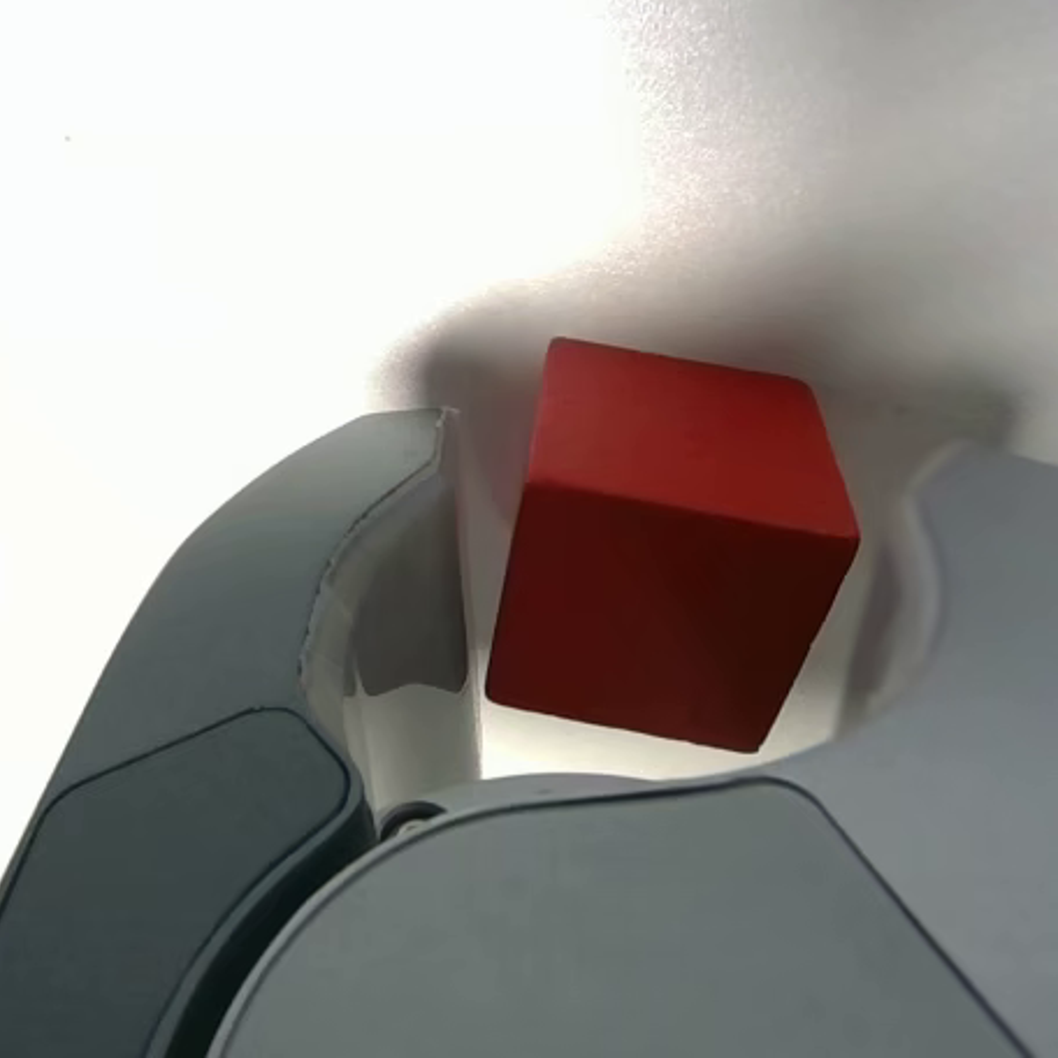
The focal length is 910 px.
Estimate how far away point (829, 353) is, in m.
0.13
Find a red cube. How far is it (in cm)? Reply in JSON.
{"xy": [683, 546], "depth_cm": 10.6}
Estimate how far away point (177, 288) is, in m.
0.14
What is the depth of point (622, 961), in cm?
5.1
